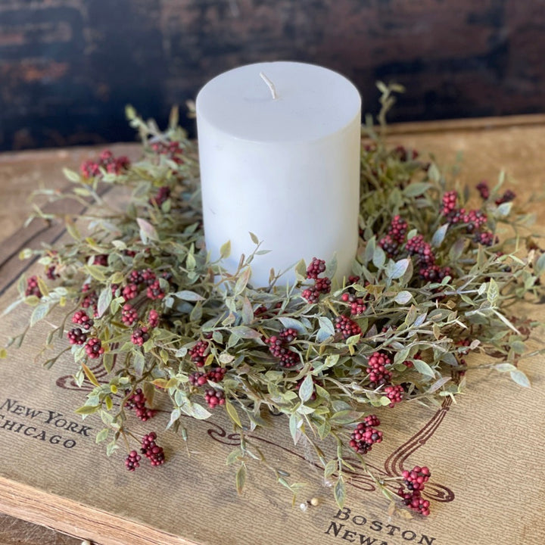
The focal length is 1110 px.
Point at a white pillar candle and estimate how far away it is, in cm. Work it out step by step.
Location: (280, 165)
Endpoints: (272, 62), (289, 281)
Apparent size = √((289 − 272)² + (281 − 62)²) = 220 px
Real size ≈ 9.9 cm
Distance from the camera = focal length × real size ÷ apparent size = 1110 × 9.9 ÷ 220 = 50.0 cm
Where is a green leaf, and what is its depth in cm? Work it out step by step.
Location: (241, 478)
Endpoints: (239, 493), (243, 463)
Apparent size = √((243 − 239)² + (493 − 463)²) = 30 px
Real size ≈ 1.3 cm
Distance from the camera = focal length × real size ÷ apparent size = 1110 × 1.3 ÷ 30 = 48.1 cm
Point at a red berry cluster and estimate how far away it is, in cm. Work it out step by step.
Location: (415, 489)
Endpoints: (415, 465), (417, 512)
Apparent size = √((417 − 415)² + (512 − 465)²) = 47 px
Real size ≈ 2.0 cm
Distance from the camera = focal length × real size ÷ apparent size = 1110 × 2.0 ÷ 47 = 47.2 cm
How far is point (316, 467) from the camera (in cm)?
49.0
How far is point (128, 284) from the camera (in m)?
0.525
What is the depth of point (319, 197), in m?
0.499
